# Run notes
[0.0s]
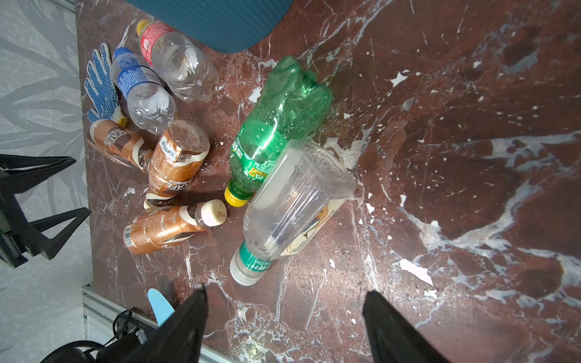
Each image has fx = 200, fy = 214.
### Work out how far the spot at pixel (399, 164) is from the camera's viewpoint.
About 182 millimetres.

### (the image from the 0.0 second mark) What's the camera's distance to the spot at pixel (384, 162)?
About 188 millimetres.

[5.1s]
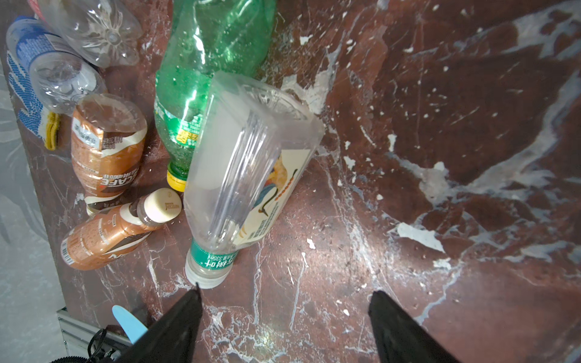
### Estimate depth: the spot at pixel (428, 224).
About 127 millimetres.

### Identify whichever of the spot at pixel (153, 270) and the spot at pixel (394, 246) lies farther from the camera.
The spot at pixel (153, 270).

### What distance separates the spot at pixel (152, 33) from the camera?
About 215 millimetres.

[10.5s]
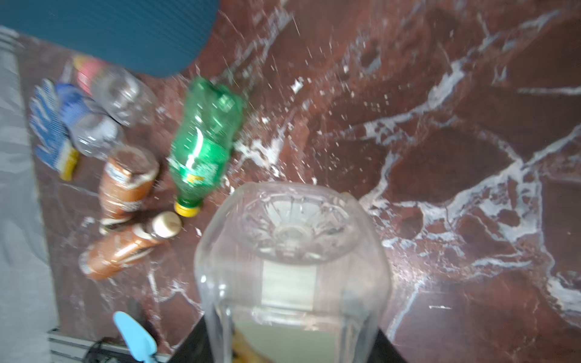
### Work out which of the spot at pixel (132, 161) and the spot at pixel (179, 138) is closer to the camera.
The spot at pixel (179, 138).

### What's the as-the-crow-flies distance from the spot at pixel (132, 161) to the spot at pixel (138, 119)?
About 59 millimetres.

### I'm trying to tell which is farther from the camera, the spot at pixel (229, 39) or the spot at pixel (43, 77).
The spot at pixel (43, 77).

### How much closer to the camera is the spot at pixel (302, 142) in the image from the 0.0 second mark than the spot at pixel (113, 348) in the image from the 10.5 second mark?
220 millimetres.

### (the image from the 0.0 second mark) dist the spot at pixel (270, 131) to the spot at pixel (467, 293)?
About 202 millimetres.

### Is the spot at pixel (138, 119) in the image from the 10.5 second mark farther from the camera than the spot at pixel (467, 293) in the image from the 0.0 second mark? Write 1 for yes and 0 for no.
1

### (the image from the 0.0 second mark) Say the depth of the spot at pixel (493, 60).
About 151 millimetres.

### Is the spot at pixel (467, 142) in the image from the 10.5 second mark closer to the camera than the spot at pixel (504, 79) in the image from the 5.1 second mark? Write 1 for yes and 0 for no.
0

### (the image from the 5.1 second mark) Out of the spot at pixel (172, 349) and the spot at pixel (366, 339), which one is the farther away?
The spot at pixel (366, 339).

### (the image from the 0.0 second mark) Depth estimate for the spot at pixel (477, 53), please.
About 154 millimetres.

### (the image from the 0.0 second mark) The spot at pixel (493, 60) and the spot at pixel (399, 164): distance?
About 91 millimetres.

